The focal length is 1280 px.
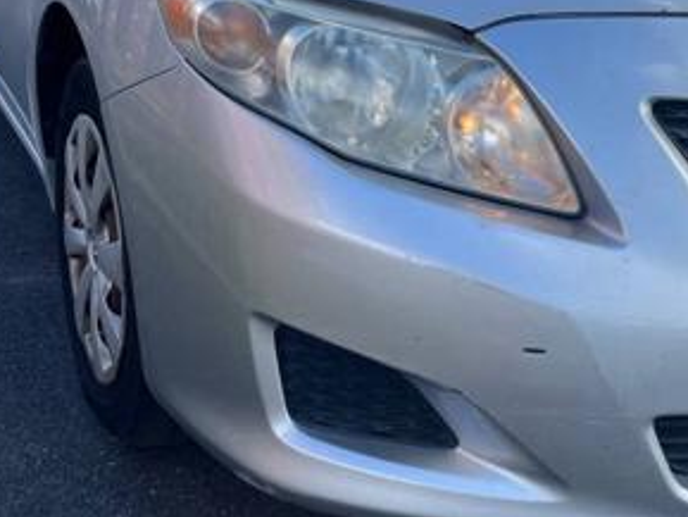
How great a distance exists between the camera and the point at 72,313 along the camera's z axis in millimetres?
2571

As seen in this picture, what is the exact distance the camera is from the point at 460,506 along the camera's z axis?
68.2 inches

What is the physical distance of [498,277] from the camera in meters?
1.61

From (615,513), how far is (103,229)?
109cm

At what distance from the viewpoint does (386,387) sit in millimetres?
1747

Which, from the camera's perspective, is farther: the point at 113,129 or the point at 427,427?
the point at 113,129

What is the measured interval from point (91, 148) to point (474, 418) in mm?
1007

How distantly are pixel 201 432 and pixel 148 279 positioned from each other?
246 millimetres

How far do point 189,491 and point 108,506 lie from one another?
0.14 metres

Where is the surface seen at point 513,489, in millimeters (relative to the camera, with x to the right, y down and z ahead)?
(229, 312, 1726)

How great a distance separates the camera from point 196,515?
7.53 ft

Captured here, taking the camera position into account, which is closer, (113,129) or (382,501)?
(382,501)

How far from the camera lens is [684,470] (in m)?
1.76

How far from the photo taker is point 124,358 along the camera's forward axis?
86.9 inches

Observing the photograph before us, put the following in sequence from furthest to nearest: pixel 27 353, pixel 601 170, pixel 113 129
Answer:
pixel 27 353
pixel 113 129
pixel 601 170

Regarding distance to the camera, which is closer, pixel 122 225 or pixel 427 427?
pixel 427 427

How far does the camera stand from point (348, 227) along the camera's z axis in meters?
1.65

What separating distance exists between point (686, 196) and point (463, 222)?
0.30 meters

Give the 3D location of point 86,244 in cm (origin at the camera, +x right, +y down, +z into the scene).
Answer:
(-49, -3, 247)

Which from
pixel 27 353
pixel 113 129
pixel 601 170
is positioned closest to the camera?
pixel 601 170

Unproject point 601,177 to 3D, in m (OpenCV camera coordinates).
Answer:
(0.34, -0.11, 1.65)

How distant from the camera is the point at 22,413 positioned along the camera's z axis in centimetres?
265

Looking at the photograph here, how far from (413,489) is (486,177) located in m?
0.44
